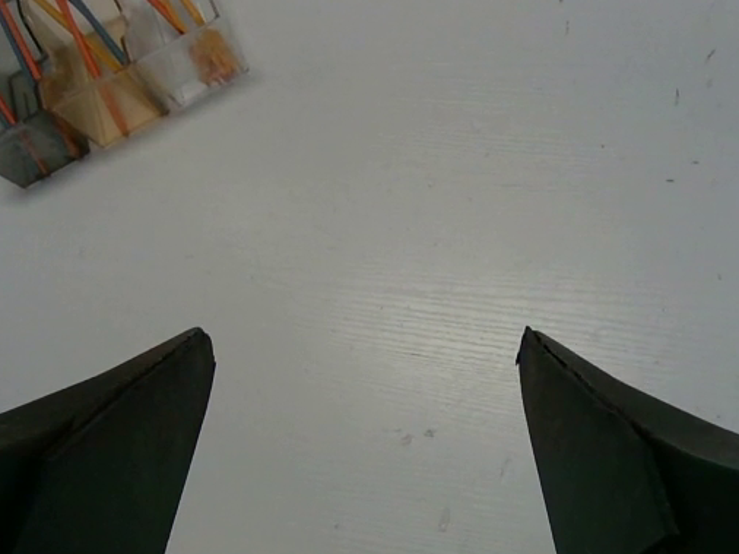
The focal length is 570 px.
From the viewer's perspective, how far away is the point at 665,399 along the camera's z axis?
1.096ft

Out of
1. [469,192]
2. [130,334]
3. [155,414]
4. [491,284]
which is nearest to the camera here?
[155,414]

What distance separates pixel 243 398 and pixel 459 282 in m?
0.171

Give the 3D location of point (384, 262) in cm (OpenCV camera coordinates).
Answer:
(1.1, -1.0, 41.3)

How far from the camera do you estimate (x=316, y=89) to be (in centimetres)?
48.9

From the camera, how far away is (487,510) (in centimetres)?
33.8

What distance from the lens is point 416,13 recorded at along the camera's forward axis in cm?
49.1

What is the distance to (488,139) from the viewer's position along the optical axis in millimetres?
428

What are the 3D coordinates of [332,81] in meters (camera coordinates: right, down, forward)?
(-0.031, -0.166, 0.487)

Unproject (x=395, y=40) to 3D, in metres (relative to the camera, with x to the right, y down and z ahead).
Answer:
(0.022, -0.201, 0.486)

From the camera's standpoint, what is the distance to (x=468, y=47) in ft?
1.522

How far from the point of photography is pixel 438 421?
14.31 inches

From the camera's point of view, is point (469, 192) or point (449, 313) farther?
point (469, 192)

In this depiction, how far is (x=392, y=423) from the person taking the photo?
371 millimetres

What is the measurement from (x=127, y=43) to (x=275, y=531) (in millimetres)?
438

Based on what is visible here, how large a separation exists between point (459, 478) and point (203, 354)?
0.813ft

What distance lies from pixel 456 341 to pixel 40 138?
394 millimetres

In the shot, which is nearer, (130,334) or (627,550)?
(627,550)

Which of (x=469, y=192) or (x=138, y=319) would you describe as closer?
(x=469, y=192)

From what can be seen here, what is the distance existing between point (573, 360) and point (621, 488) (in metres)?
0.038

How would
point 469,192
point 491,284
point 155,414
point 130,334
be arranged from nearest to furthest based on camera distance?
point 155,414, point 491,284, point 469,192, point 130,334

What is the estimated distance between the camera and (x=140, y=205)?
0.491 meters

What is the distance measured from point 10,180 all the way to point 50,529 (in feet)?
1.752
